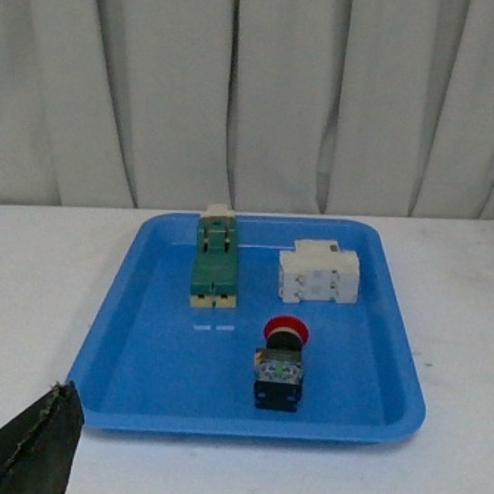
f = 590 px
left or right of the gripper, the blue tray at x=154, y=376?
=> Left.
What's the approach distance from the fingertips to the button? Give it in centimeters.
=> Approx. 27.8 centimetres.
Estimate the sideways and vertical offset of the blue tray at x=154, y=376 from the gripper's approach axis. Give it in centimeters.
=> Left by 9.1 centimetres, then down by 25.1 centimetres.
